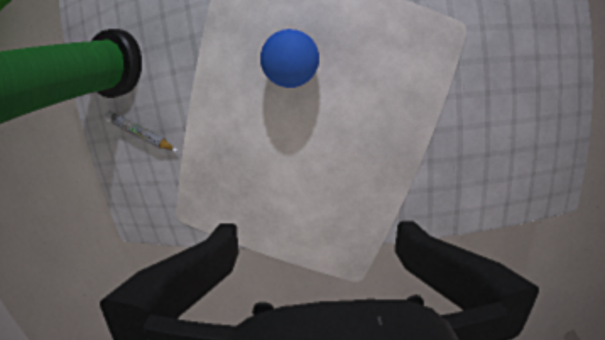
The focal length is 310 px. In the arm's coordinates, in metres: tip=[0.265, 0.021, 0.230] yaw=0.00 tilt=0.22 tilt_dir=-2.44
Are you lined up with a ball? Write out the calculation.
Ball: pixel (289, 58)
Spot straight below the gripper: (338, 123)
Offset right in the picture ≈ -0.041 m
Offset up in the picture ≈ 0.072 m
Picture right, in the arm's axes = (cos(yaw), sin(yaw)) = (cos(0.00), sin(0.00)) = (1.000, 0.000)
Picture up, in the arm's axes = (-sin(yaw), cos(yaw)) = (0.000, 1.000)
Move = offset right × picture right + offset up × picture up = -0.041 × (1.000, 0.000) + 0.072 × (0.000, 1.000) = (-0.041, 0.072) m
New position = tip + move = (0.265, 0.021) + (-0.041, 0.072) = (0.224, 0.093) m
Length of the move = √((-0.041)² + 0.072²) = 0.083 m
Lined up (within 0.02 m)? 0.083 ≥ 0.02, so no
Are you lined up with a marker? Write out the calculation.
Marker: pixel (137, 131)
Spot straight below the gripper: (338, 123)
Offset right in the picture ≈ -0.249 m
Offset up in the picture ≈ -0.016 m
Picture right, in the arm's axes = (cos(yaw), sin(yaw)) = (cos(0.00), sin(0.00)) = (1.000, 0.000)
Picture up, in the arm's axes = (-sin(yaw), cos(yaw)) = (0.000, 1.000)
Move = offset right × picture right + offset up × picture up = -0.249 × (1.000, 0.000) + (-0.016) × (0.000, 1.000) = (-0.249, -0.016) m
New position = tip + move = (0.265, 0.021) + (-0.249, -0.016) = (0.016, 0.005) m
Length of the move = √((-0.249)² + (-0.016)²) = 0.250 m
Lined up (within 0.02 m)? 0.250 ≥ 0.02, so no
